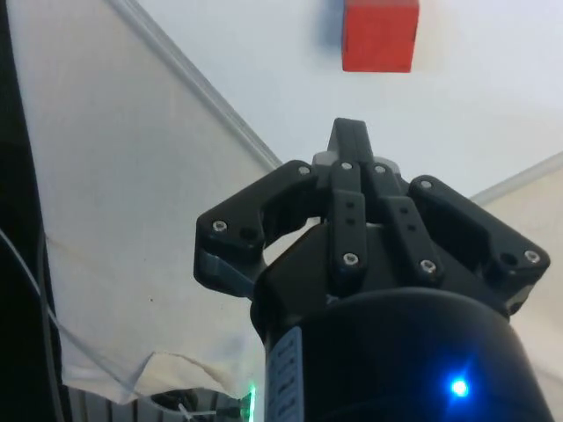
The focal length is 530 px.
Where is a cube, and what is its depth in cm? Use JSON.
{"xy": [380, 36], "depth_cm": 37.1}
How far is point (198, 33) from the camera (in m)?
0.44
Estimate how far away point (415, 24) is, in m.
0.36
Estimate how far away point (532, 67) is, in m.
0.45
